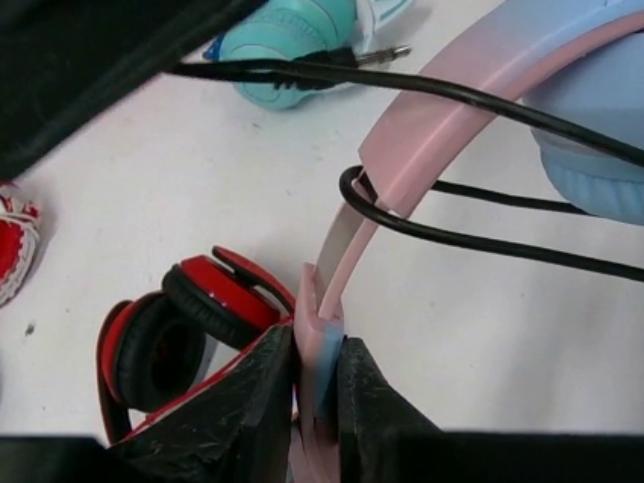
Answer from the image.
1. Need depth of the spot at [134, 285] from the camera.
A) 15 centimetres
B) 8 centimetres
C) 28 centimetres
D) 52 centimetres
D)
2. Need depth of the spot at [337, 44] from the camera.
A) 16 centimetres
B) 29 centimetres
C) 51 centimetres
C)
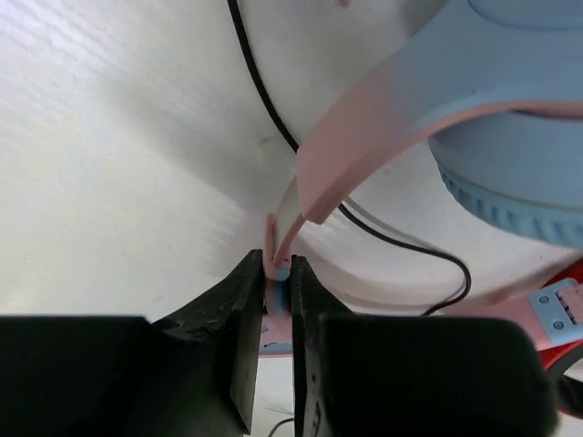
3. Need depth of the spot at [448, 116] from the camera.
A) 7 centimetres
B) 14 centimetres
A)
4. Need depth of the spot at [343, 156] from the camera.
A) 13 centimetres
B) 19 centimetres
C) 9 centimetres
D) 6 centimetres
C)
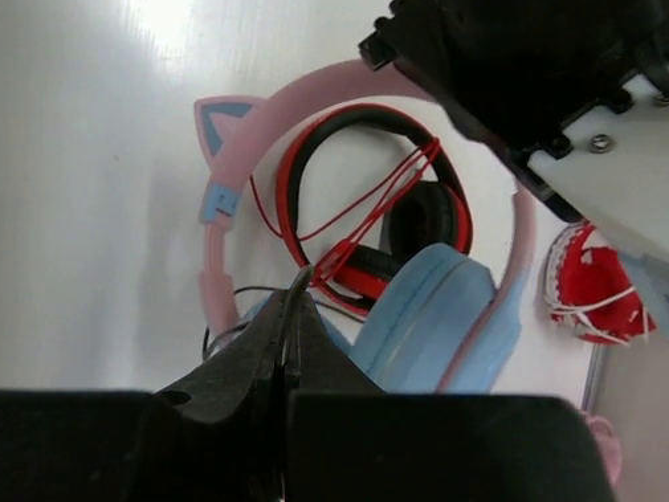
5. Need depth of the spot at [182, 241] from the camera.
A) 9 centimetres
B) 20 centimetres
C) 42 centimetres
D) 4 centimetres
C)
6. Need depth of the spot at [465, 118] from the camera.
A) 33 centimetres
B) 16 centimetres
B)
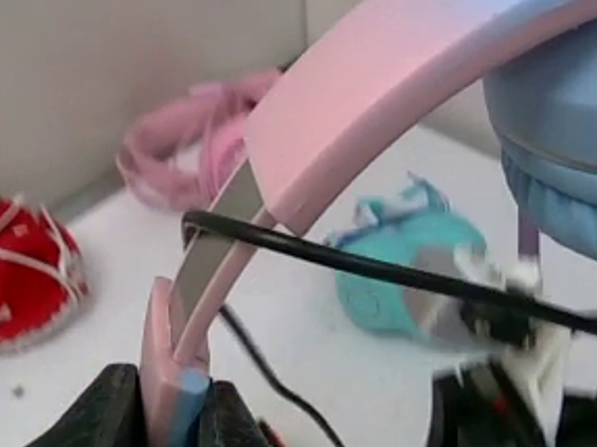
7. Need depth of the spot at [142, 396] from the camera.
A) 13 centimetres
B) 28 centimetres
A)
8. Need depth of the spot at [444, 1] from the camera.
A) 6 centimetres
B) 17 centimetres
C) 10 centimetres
C)
